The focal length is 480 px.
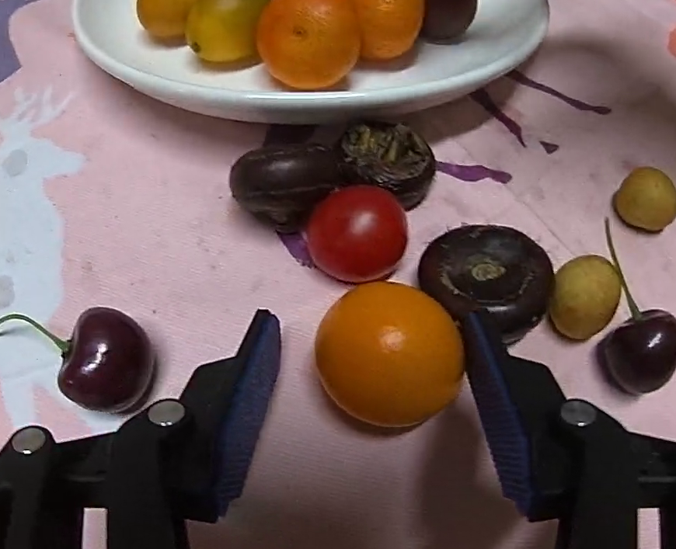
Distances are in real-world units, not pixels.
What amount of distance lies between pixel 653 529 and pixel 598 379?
0.055 m

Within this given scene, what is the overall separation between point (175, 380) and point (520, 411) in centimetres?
9.8

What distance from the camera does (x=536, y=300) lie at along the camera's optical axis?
13.2 centimetres

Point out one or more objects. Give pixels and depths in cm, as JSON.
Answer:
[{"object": "orange", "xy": [391, 352], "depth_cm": 10.8}, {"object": "worktop", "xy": [144, 199], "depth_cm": 16.8}]

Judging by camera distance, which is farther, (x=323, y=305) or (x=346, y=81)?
(x=346, y=81)

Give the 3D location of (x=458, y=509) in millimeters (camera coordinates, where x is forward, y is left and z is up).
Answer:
(118, -32, -66)

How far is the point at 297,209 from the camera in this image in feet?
0.485

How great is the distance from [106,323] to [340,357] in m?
0.064

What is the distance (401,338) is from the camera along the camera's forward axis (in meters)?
0.108

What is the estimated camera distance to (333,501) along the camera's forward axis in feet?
0.393

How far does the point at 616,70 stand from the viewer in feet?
0.742

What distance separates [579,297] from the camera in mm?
129

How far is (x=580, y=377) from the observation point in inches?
5.38

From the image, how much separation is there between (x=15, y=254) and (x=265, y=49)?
128mm

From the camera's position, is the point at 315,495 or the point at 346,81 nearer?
the point at 315,495

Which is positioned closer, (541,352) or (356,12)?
(541,352)

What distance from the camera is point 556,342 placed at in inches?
5.63

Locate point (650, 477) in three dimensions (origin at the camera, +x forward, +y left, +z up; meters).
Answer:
(0.064, -0.052, -0.037)
